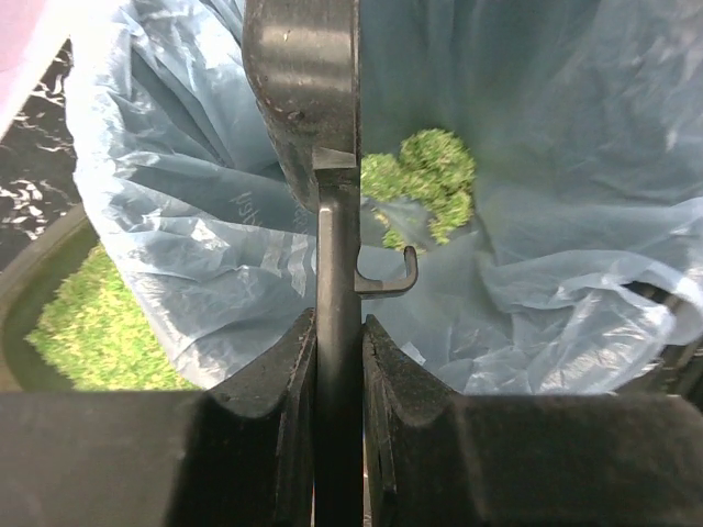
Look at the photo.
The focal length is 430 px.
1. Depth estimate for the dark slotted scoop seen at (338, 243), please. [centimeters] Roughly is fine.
about 12cm
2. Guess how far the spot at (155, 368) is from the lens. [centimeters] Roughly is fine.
about 42cm
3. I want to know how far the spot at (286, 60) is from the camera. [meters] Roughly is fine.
about 0.10m
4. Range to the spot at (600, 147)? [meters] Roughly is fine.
about 0.19m
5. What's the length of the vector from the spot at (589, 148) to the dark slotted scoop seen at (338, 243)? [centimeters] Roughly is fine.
about 15cm
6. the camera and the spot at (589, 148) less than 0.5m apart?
yes
